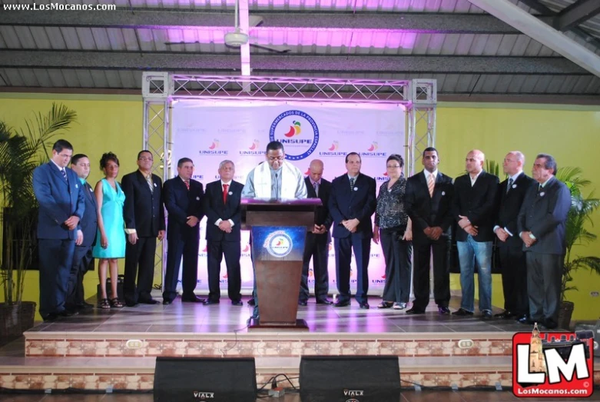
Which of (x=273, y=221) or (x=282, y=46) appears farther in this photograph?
(x=282, y=46)

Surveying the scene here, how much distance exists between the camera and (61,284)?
526 cm

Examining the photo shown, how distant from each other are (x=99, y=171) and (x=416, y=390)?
21.6 ft

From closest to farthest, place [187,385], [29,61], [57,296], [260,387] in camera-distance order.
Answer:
[187,385], [260,387], [57,296], [29,61]

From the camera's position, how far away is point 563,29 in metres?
7.73

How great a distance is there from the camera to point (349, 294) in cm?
626

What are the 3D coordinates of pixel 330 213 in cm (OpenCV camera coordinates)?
(32, 13, 618)

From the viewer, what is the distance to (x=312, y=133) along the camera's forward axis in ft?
23.0

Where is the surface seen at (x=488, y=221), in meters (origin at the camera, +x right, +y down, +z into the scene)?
(1.79, 0.20, 5.60)

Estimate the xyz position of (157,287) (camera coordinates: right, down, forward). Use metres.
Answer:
(-1.67, 1.01, 6.91)

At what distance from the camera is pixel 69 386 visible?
4363 millimetres

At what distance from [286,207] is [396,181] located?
64.4 inches

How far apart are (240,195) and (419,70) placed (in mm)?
4235

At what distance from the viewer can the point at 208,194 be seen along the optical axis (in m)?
6.21

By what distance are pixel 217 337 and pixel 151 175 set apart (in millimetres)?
2177

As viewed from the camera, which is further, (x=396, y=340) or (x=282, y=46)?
(x=282, y=46)

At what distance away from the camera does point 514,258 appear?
557 cm

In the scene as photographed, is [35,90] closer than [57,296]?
No

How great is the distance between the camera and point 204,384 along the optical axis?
11.4ft

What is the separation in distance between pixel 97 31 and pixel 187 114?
9.12 ft

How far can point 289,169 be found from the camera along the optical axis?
5164 mm

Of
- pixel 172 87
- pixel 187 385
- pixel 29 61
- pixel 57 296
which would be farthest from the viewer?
pixel 29 61

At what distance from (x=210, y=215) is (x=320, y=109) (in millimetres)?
1910
